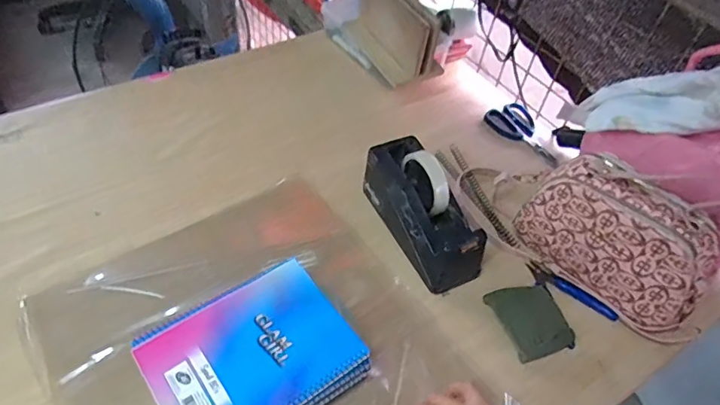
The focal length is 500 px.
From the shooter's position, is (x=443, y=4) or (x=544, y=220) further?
(x=443, y=4)

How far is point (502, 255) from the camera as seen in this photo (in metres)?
0.72

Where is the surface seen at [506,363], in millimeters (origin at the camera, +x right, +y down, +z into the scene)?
(178, 196, 610)

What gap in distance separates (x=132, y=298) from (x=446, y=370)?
39.0 centimetres

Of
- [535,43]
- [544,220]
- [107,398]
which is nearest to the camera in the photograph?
[107,398]

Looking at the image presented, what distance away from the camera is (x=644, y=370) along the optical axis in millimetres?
601

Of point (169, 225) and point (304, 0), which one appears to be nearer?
point (169, 225)

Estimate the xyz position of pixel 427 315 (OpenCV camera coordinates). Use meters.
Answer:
(0.085, 0.143, 0.632)

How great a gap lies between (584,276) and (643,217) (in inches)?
5.00

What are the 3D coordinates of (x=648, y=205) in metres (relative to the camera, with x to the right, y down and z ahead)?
(0.338, 0.004, 0.589)

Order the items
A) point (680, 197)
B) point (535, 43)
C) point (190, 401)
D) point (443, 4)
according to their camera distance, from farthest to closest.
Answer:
point (443, 4) > point (535, 43) > point (680, 197) > point (190, 401)

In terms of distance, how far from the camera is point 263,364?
1.710ft

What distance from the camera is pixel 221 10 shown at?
2254 mm

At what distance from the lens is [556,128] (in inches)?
36.59

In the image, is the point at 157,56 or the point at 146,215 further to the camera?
the point at 157,56

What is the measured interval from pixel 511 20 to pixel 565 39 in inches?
4.66

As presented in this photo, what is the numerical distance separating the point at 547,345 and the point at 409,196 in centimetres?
24.6

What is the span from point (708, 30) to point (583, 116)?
0.19m

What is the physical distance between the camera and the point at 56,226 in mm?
681

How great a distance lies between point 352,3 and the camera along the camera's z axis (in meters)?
0.98

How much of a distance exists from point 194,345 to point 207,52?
78.4 centimetres

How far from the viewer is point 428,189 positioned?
2.166 ft

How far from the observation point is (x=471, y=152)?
0.88 m
